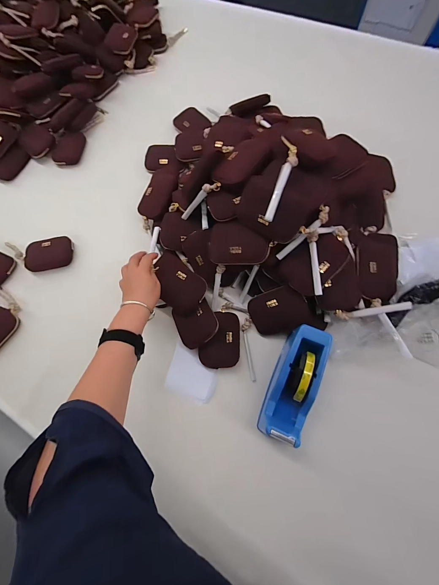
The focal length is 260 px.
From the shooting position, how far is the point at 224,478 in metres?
0.479

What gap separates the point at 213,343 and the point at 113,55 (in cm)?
100.5

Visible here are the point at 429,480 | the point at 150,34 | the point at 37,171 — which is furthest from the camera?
the point at 150,34

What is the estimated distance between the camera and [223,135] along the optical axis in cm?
63.3

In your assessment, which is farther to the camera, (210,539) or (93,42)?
(93,42)

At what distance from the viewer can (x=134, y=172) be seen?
2.523 feet

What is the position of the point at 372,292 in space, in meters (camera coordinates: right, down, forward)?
(0.296, 0.000, 0.501)

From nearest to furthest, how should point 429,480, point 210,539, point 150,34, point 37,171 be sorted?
1. point 210,539
2. point 429,480
3. point 37,171
4. point 150,34

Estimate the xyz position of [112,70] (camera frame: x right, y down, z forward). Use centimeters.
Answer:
(-36.2, -75.1, 88.0)

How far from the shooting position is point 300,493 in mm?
474

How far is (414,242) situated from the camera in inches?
23.04

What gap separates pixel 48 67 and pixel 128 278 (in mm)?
828

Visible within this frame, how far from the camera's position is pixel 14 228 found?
0.710m

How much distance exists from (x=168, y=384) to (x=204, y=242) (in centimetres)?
30.0

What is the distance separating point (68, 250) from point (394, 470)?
89.4 centimetres

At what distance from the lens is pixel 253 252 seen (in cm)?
49.1

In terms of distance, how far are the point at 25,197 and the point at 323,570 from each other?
1.098 m

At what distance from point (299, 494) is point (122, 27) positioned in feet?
4.526

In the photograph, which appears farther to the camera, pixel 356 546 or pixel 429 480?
pixel 429 480

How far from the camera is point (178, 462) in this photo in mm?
487

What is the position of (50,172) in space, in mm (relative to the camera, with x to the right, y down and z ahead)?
(-512, -362, 788)

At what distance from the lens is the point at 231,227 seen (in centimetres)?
49.6

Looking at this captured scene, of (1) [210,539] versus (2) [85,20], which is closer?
(1) [210,539]
